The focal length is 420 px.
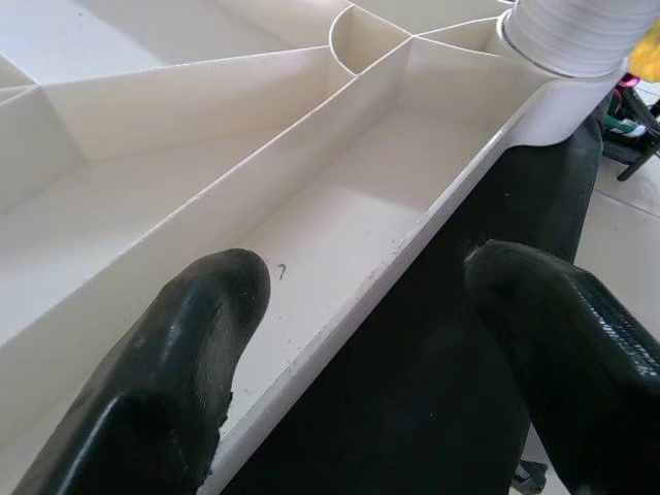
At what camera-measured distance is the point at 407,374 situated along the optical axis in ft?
0.51

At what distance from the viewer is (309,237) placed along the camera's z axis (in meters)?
0.19

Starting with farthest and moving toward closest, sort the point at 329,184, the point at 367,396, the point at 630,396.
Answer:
1. the point at 329,184
2. the point at 367,396
3. the point at 630,396

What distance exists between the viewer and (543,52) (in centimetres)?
22.4

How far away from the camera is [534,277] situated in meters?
0.08

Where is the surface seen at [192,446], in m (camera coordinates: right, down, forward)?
(-0.021, 0.030, 0.063)

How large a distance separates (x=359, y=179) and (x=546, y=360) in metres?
0.16

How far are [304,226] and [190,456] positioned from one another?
0.444 feet

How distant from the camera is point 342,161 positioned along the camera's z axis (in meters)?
0.23

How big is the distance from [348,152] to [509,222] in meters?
0.09

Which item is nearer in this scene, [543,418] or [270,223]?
[543,418]

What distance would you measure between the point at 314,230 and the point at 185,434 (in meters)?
0.14

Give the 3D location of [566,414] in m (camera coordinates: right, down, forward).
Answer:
(0.038, 0.027, 0.068)

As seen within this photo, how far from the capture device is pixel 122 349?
0.202ft

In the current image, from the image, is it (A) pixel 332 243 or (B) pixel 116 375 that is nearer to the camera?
(B) pixel 116 375

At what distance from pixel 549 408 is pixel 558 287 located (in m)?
0.02

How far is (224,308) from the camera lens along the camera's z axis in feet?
0.24

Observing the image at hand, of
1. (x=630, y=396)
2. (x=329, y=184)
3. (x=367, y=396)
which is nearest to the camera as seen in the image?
(x=630, y=396)

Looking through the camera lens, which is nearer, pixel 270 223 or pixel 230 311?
pixel 230 311

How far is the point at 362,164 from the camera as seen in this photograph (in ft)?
0.74

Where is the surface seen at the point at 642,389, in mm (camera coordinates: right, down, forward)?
(41, 18, 55)

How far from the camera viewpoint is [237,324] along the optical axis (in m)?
0.08
